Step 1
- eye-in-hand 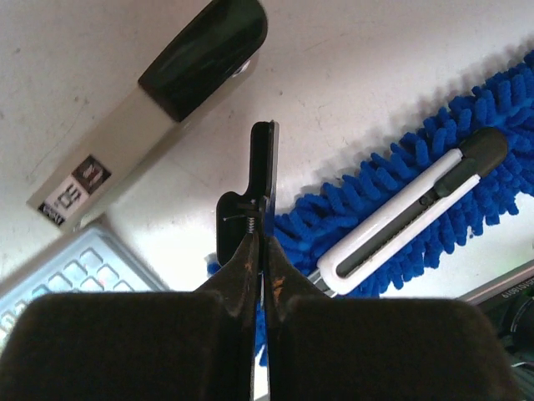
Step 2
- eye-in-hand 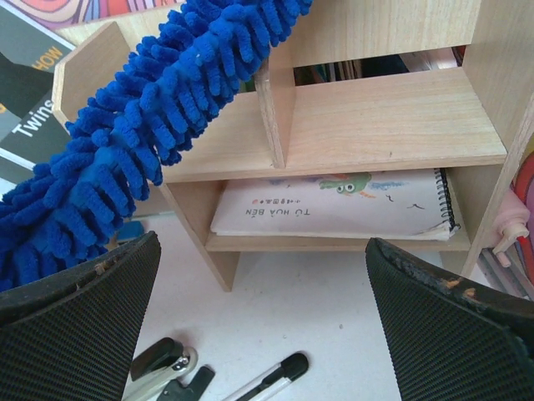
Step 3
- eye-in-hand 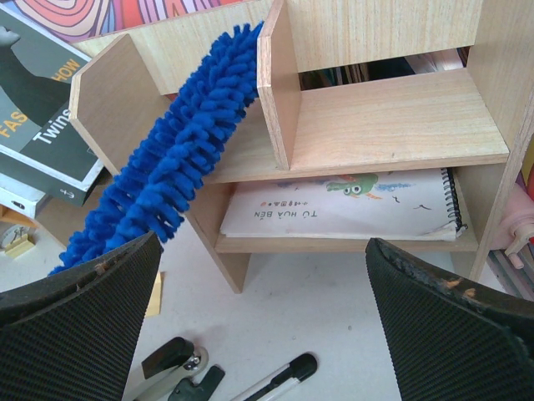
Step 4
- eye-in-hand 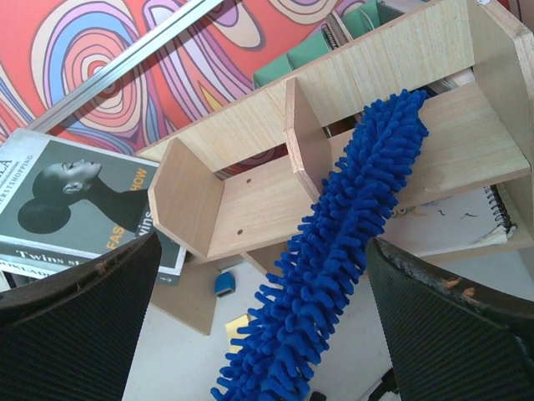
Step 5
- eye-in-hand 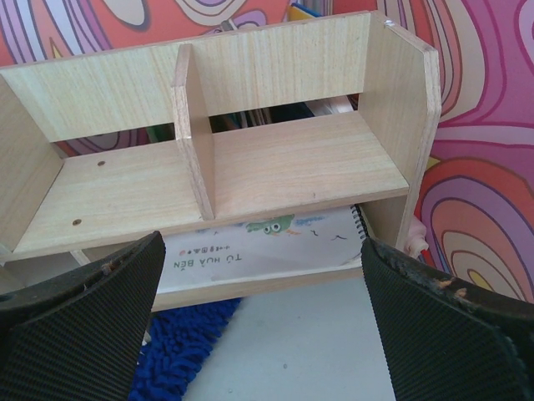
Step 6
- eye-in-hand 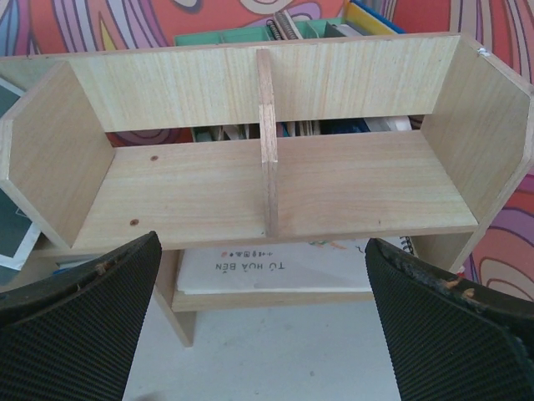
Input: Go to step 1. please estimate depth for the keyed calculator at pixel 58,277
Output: 18.0 centimetres
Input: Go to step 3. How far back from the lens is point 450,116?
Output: 30.8 centimetres
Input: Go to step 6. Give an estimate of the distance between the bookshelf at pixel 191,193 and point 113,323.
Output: 23.8 centimetres
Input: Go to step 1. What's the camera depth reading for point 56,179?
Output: 15.4 centimetres
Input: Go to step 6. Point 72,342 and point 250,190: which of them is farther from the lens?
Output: point 250,190
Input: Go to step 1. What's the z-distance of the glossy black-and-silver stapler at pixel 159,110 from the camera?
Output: 14.8 centimetres
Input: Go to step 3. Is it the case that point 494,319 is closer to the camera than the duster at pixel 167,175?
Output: yes
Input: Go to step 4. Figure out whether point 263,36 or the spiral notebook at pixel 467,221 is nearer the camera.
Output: the spiral notebook at pixel 467,221
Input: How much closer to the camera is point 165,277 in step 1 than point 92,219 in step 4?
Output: 20.9 centimetres
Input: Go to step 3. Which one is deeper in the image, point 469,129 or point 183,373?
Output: point 183,373
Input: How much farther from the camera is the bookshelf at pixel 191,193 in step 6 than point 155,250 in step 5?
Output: 19.9 centimetres
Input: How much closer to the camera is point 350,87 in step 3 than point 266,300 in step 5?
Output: 12.5 centimetres
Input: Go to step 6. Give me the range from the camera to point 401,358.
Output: 11.2 centimetres
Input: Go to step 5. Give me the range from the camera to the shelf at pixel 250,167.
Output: 34.6 centimetres
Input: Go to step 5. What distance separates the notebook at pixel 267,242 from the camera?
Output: 41.4 centimetres
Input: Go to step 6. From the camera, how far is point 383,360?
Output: 45.4 centimetres
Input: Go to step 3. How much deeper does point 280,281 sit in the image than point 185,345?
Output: 9.1 centimetres
